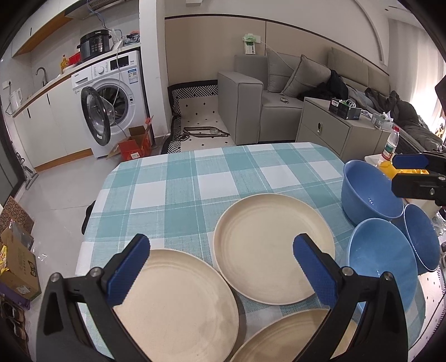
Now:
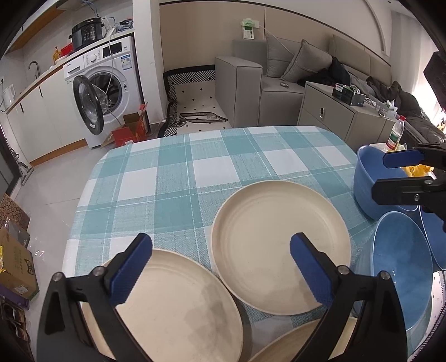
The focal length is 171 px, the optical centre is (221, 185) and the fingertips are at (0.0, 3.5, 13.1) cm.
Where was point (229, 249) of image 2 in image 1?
[228, 251]
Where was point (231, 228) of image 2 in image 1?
[230, 234]
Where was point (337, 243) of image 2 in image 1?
[324, 248]
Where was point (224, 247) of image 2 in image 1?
[224, 249]
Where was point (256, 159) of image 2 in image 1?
[254, 174]
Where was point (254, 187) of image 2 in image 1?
[251, 199]
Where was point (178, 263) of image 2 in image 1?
[184, 261]
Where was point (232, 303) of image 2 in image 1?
[231, 294]
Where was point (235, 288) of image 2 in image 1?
[234, 282]
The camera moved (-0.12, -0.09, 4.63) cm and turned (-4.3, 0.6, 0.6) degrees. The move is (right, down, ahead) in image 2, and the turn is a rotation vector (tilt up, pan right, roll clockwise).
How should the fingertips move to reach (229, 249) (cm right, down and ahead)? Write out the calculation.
Same point in image 1: (228, 251)
Lens distortion: small
With the camera's turn undone = (228, 251) rotated by (4.3, -0.6, -0.6) degrees = (227, 237)
Disparity in y = 237 - 249 = -12 px
Pixels from centre = 237 - 185 = 52 px
Depth = (focal length · move down - pixels from centre · move ahead) / disparity = (171 · (-0.09) - 52 · 4.63) / (-12) = (-15.39 - 240.76) / (-12) = -256.15 / (-12) = 21.3 cm
Right of the camera ≈ 0.9 cm
Down from the camera ≈ 8.5 cm
From the fingertips = (right, down, depth) - fingertips = (0.9, 8.5, 21.3) - (0.0, 3.5, 13.1) = (0.9, 5.0, 8.2) cm
Is that point where the fingertips would close? no
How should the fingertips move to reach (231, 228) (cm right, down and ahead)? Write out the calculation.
Same point in image 1: (230, 234)
Lens distortion: small
With the camera's turn undone = (230, 234) rotated by (4.3, -0.6, -0.6) degrees = (228, 220)
Disparity in y = 220 - 228 = -8 px, too small to triangulate
Depth by eye ≈ 23.6 cm
Right of the camera ≈ 1.3 cm
Down from the camera ≈ 6.2 cm
From the fingertips = (right, down, depth) - fingertips = (1.3, 6.2, 23.6) - (0.0, 3.5, 13.1) = (1.3, 2.7, 10.5) cm
Is that point where the fingertips would close? no
